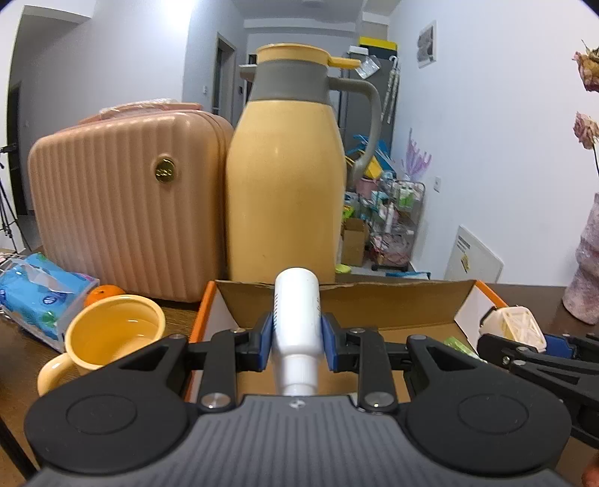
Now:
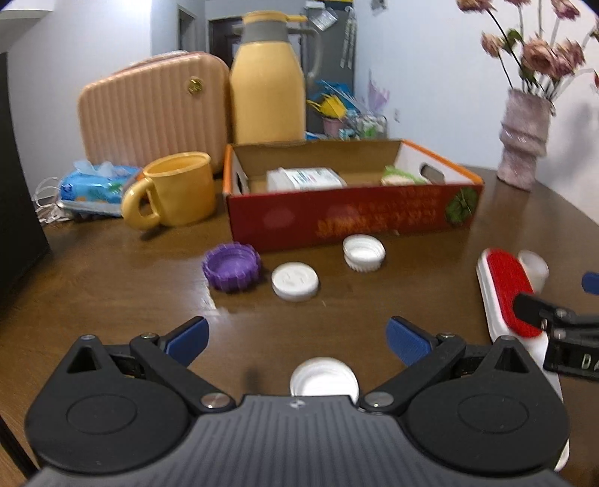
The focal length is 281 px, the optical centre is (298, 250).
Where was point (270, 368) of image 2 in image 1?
out of view
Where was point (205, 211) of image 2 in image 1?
hidden
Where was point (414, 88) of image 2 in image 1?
[461, 157]
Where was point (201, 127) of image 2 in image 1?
[174, 237]
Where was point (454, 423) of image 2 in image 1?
on the gripper
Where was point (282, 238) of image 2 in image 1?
out of view
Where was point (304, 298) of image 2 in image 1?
out of view
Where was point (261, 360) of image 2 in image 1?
out of view
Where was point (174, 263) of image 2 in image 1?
out of view
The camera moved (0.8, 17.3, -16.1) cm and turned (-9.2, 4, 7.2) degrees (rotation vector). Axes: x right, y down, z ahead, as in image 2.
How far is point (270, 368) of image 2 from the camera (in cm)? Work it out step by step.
Match in image 1: out of view, so can't triangulate
Estimated depth ≈ 18.6 cm
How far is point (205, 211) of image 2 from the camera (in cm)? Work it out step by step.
Match in image 1: hidden, so can't triangulate
Estimated depth ≈ 36.7 cm
